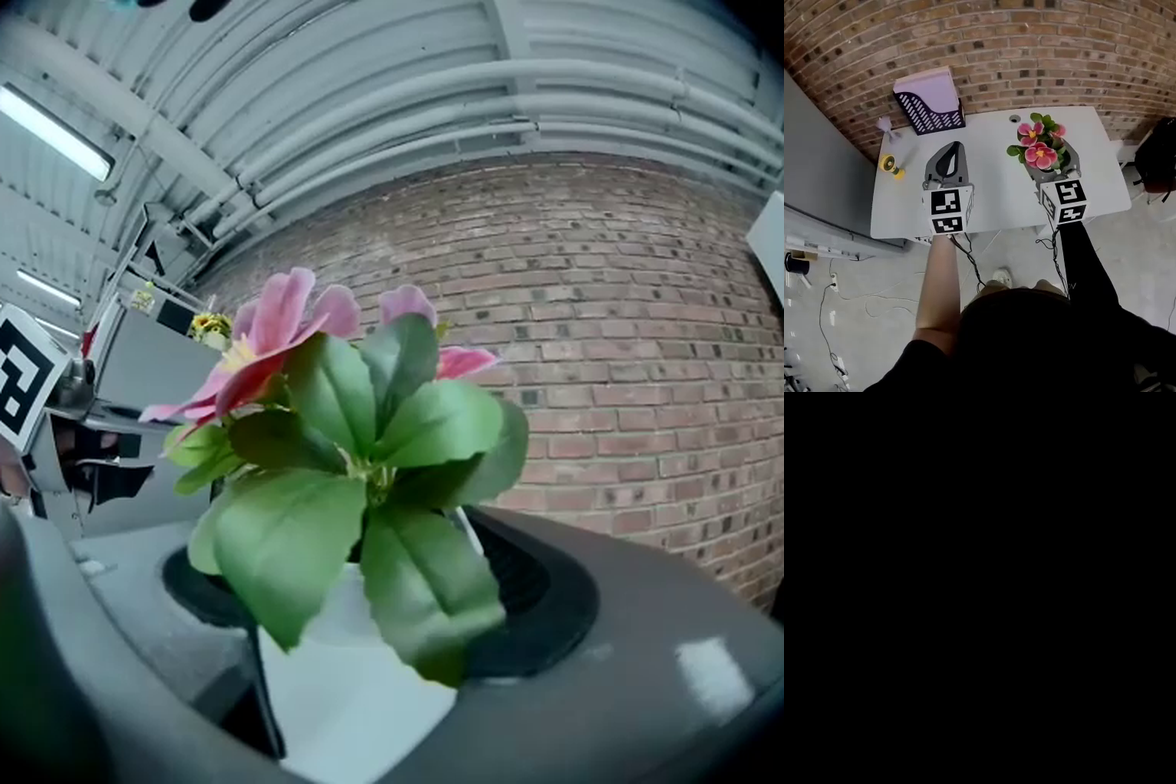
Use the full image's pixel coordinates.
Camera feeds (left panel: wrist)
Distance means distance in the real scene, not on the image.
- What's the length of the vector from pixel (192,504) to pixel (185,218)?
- Roughly 193 centimetres
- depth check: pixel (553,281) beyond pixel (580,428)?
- Yes
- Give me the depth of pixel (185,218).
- Roughly 107 centimetres
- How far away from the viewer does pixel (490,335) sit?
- Roughly 61 centimetres
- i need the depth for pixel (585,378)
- Roughly 49 centimetres
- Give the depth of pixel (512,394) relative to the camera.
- Roughly 55 centimetres
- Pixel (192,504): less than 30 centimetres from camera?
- No
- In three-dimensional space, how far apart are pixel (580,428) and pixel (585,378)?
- Roughly 12 centimetres
